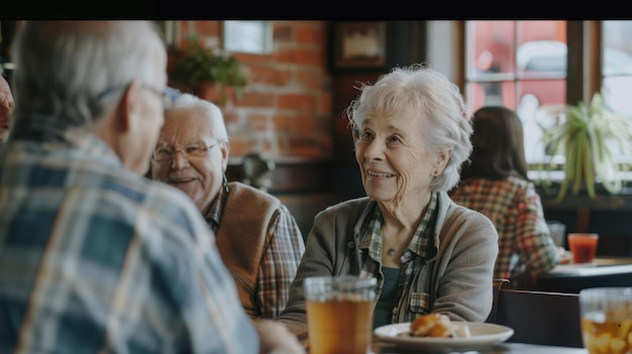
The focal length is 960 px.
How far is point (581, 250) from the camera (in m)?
3.42
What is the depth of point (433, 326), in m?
1.50
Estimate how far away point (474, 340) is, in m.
1.50
